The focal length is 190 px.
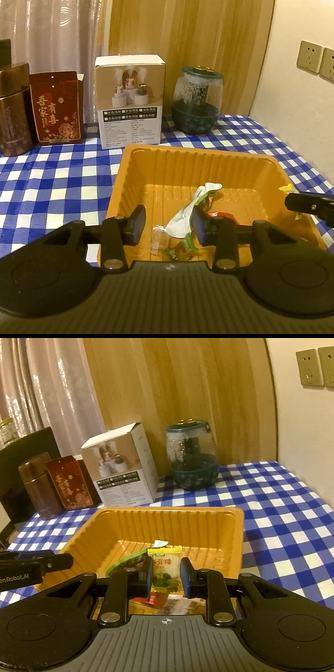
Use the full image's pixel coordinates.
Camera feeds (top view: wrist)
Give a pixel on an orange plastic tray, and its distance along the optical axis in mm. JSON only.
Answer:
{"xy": [200, 164], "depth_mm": 320}

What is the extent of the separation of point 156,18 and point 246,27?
291 mm

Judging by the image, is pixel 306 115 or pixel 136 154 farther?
pixel 306 115

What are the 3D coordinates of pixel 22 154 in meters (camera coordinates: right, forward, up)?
(-0.328, 0.344, 0.025)

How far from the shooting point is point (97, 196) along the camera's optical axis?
297 millimetres

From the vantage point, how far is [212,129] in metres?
0.528

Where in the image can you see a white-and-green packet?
(188, 216)

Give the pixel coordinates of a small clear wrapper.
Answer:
[158, 237]

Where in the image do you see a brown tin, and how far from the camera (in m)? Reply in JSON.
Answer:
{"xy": [9, 113], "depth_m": 0.284}

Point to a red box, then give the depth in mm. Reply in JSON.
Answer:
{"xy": [57, 108], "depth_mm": 338}

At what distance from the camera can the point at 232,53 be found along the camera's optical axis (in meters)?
0.491

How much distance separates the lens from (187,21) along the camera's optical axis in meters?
0.394

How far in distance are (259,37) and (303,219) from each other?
1.883 feet

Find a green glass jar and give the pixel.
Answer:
(196, 100)

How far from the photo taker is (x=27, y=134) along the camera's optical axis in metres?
0.341

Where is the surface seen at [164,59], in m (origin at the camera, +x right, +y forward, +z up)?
(-0.007, 0.448, 0.280)

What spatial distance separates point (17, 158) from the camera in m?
0.330

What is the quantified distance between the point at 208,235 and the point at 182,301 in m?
0.053

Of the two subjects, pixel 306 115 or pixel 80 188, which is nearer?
pixel 80 188

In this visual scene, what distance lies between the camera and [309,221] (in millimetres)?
206

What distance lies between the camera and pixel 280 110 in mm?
530

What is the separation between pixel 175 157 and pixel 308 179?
1.170 ft
